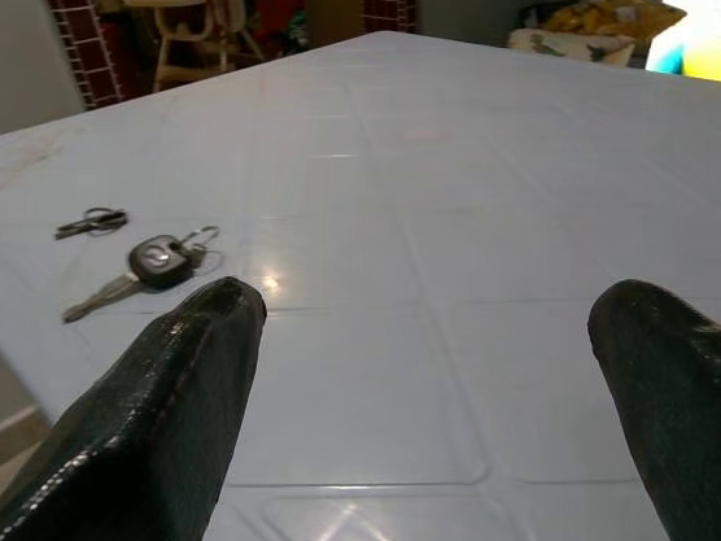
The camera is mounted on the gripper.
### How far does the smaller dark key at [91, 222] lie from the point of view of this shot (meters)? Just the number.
0.394

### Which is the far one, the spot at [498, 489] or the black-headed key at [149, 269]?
black-headed key at [149, 269]

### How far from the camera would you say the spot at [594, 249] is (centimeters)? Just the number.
33.1

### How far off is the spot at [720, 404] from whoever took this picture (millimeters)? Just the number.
65

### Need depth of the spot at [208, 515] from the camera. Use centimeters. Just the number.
8.0

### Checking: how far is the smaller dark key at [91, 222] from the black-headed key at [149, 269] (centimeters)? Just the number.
11.0

